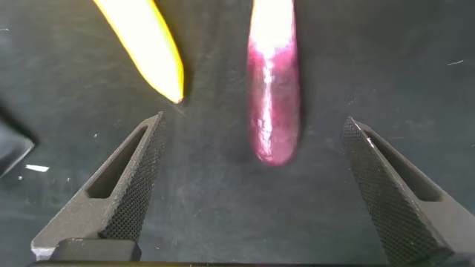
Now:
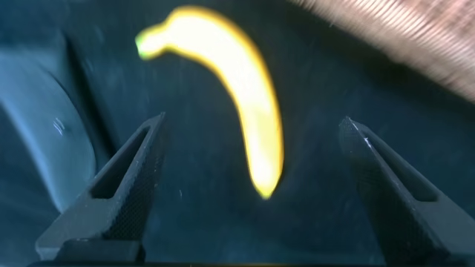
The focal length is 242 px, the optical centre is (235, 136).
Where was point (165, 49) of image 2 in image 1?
out of view
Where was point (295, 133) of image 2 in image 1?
[179, 13]
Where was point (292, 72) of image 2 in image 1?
out of view
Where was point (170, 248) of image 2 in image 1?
hidden
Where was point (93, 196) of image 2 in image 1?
on the gripper
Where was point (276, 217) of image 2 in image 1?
[205, 127]
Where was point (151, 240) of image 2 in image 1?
hidden
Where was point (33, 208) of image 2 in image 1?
out of view
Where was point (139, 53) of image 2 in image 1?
out of view
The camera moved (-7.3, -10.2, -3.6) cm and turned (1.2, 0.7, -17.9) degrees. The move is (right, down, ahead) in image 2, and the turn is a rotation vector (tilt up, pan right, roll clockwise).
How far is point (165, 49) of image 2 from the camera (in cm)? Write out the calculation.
Same point in image 1: out of view, so can't triangulate
Estimated depth ≈ 21.1 cm
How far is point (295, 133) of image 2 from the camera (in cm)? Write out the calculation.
Same point in image 1: (179, 13)
Lens distortion: small
Corrected for the turn = (179, 13) rotated by (-1.2, -0.7, 17.9) degrees = (216, 7)
Shift in y = 7 - 133 = -126 px
Pixels from centre = 7 - 136 = -129 px
Depth = (focal length · move down - pixels from centre · move ahead) / shift = (242 · (-10.2) - (-129) · (-3.6)) / (-126) = (-2468.4 - 464.4) / (-126) = -2932.8 / (-126) = 23.3 cm
